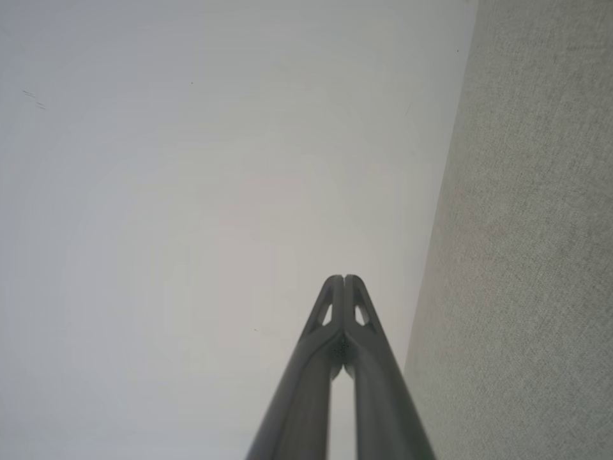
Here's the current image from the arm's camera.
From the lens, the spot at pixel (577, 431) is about 14.9 centimetres away.
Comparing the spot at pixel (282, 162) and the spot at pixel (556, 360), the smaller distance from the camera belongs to the spot at pixel (556, 360).
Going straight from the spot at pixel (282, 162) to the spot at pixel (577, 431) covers 44.4 centimetres.
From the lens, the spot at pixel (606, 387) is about 13.1 centimetres away.
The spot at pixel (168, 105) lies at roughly 46.9 centimetres from the camera.
